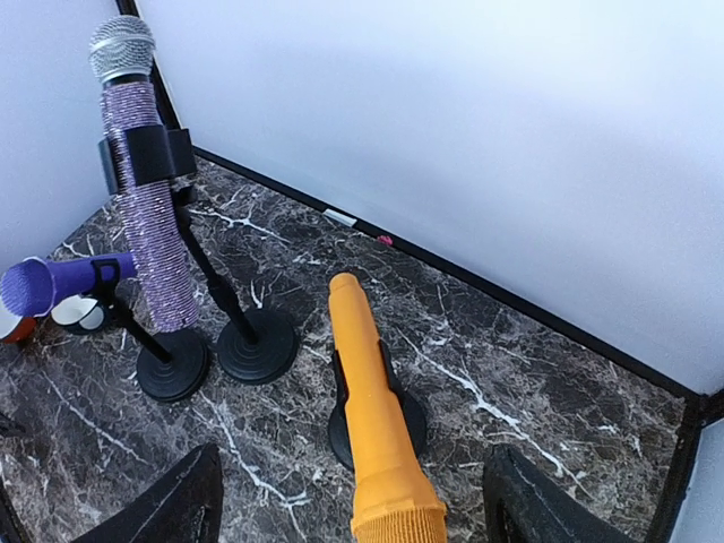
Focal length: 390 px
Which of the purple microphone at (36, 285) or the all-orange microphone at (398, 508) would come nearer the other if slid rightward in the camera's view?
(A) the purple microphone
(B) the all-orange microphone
(A) the purple microphone
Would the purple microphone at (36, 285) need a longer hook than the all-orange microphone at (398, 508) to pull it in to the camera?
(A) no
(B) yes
(B) yes
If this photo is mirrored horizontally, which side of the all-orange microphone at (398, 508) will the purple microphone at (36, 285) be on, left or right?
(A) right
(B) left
(A) right
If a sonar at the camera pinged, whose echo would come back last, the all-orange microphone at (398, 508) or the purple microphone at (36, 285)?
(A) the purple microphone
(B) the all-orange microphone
(A) the purple microphone
